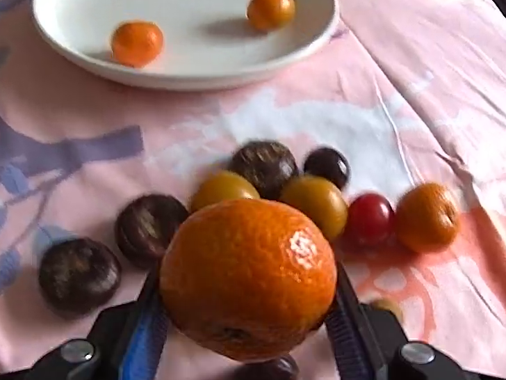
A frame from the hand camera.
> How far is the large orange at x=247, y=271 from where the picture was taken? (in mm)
~92 millimetres
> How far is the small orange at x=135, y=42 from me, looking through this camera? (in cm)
~27.6 centimetres
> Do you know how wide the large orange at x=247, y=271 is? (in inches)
~1.6 inches
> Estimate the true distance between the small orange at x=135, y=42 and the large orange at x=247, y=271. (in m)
~0.225 metres
